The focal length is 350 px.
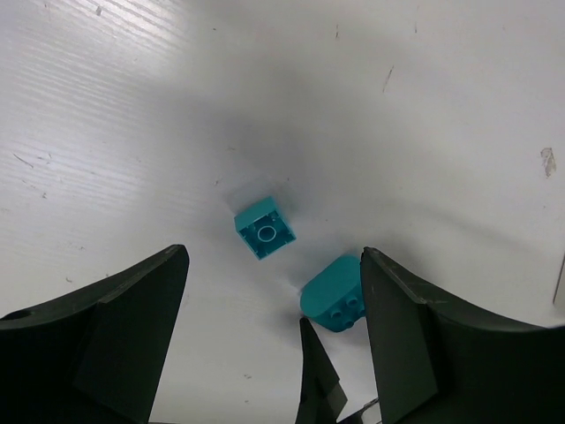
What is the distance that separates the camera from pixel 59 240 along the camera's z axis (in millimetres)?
236

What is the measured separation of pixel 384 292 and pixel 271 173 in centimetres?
15.2

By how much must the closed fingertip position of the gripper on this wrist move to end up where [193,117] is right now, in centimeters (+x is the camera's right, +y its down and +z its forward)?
(-4.9, -7.8, 6.6)

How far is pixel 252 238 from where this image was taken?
0.802 ft

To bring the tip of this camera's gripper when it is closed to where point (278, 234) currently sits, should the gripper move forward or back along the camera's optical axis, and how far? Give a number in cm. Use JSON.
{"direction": "forward", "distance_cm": 9.7}

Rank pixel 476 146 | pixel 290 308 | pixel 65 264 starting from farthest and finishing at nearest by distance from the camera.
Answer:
1. pixel 290 308
2. pixel 476 146
3. pixel 65 264

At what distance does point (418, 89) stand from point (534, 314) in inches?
12.73

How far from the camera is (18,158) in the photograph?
206 millimetres

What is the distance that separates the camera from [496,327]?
0.06 meters

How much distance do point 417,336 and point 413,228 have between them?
0.23m

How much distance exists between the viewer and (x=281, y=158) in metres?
0.24

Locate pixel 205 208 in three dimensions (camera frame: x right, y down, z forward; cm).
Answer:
(-5.5, -0.4, 24.7)

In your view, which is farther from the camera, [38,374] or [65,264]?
[65,264]

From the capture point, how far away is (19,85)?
18.9 cm

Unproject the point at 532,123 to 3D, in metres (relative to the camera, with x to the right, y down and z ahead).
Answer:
(0.196, -0.072, 0.269)

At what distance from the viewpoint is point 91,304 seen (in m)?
0.08

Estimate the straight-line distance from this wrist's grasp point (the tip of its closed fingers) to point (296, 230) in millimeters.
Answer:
123

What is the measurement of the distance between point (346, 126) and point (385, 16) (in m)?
0.07

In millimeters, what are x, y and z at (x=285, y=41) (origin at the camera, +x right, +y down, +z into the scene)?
(2, -103, 206)

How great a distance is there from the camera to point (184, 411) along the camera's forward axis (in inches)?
13.78

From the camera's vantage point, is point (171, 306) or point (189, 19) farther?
point (189, 19)

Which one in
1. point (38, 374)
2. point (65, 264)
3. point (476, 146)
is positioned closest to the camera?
point (38, 374)

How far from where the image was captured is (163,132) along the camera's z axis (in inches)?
8.52

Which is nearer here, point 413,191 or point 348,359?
point 413,191

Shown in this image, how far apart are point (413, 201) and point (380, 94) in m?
0.10

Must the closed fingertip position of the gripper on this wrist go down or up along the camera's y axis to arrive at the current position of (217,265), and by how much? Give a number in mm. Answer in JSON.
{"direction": "down", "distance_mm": 23}

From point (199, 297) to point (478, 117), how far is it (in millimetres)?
257
